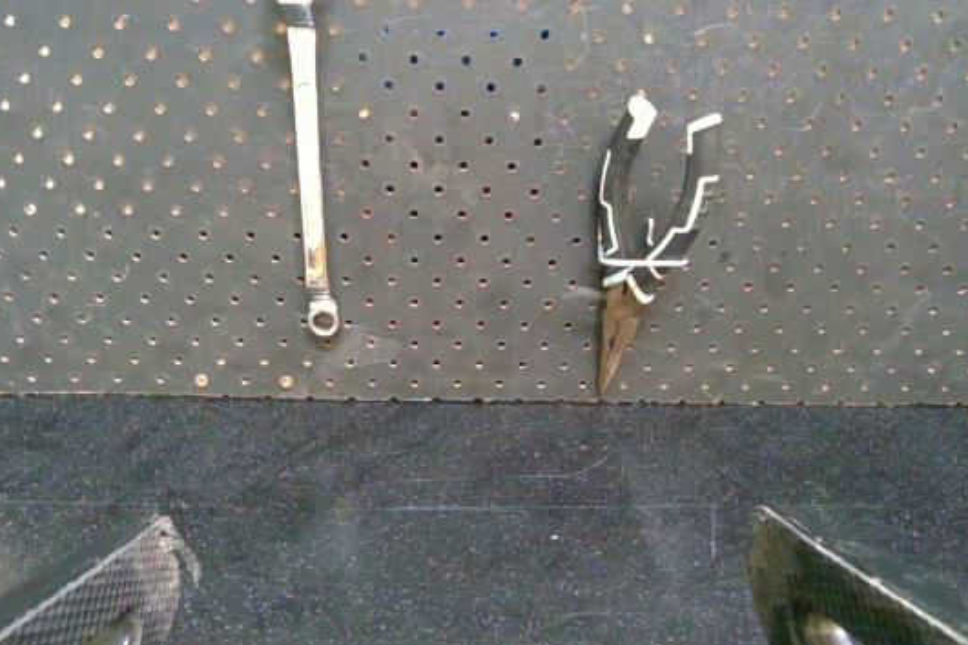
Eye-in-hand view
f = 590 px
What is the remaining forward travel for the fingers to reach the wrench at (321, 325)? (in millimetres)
241 millimetres.
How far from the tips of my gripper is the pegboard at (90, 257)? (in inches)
Distance is 12.8 inches.
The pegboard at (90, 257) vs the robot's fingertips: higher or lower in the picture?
In the picture, the pegboard at (90, 257) appears higher than the robot's fingertips.
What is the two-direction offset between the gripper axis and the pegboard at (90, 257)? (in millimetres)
The gripper should go 220 millimetres left and 39 millimetres down.
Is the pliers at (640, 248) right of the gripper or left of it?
Right, no doubt.
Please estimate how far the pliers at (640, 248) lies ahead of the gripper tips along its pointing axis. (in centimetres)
Looks like 25.9 centimetres.
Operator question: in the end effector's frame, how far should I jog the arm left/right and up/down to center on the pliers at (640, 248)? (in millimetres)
To line the gripper up with the pliers at (640, 248) in its own frame, it should move 93 millimetres right and 35 millimetres down.
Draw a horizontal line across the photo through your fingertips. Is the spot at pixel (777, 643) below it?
Yes.
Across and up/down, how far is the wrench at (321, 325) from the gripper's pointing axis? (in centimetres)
The sideways and vertical offset from the gripper's axis to the wrench at (321, 325) is 9.1 centimetres left and 8.1 centimetres down.
